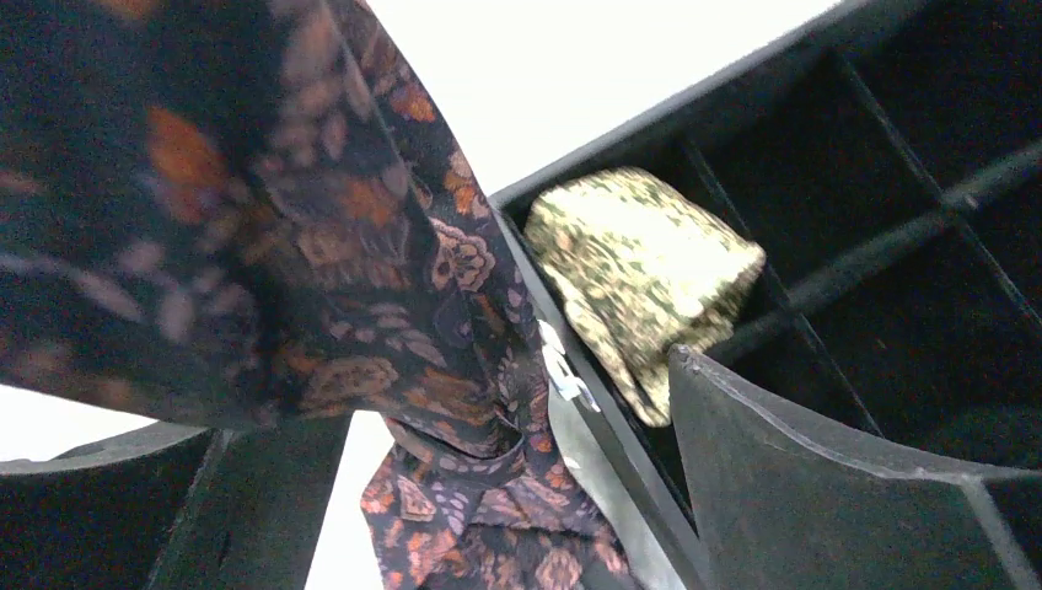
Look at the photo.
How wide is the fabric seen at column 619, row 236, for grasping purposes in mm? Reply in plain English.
I'd say 82 mm.
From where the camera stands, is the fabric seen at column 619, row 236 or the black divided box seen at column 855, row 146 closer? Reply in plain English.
The fabric is in front.
